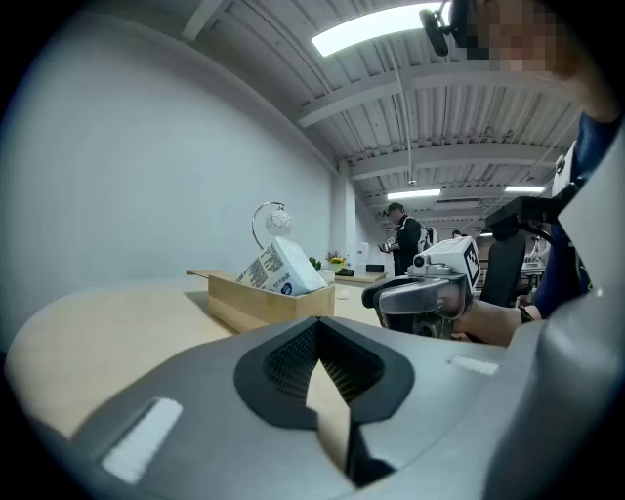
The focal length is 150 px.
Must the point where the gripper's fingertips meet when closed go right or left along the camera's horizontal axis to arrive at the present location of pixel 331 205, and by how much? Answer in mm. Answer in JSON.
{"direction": "right", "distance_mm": 303}

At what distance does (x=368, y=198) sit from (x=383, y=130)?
217.4 centimetres

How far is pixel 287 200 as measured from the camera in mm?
1668

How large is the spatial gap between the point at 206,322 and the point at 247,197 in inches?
50.06

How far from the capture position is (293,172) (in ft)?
5.709

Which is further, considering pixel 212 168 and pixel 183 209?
pixel 212 168

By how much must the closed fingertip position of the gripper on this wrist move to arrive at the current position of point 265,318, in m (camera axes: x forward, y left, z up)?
(0.065, 0.071, -0.038)

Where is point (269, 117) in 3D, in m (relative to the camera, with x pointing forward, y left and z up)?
(1.357, 0.527, 1.543)

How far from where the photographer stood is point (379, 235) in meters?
4.710

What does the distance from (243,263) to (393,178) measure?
3.573 meters

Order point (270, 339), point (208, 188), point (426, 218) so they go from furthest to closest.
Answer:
point (426, 218)
point (208, 188)
point (270, 339)

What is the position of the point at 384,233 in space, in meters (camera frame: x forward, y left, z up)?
(5.174, -2.620, 0.549)

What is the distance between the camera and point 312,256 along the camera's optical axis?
2.050 metres

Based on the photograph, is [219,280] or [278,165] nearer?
[219,280]

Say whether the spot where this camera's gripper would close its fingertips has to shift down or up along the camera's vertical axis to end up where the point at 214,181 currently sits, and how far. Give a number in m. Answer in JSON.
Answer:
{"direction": "up", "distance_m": 0.599}

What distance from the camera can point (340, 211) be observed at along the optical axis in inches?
98.73

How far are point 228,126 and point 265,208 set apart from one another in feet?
2.865

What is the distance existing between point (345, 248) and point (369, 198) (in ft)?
7.650

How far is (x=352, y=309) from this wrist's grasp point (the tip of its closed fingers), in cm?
30.7

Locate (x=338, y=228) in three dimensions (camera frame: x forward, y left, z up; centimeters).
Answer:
(249.8, -42.1, 35.5)

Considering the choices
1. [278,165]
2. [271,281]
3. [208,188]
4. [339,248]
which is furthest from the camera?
[339,248]

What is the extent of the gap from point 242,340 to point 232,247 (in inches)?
50.14

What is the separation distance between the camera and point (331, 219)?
8.282ft

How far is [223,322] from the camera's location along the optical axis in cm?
23.1

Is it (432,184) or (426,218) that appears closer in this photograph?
(432,184)

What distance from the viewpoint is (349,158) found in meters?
2.632

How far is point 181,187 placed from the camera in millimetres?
800
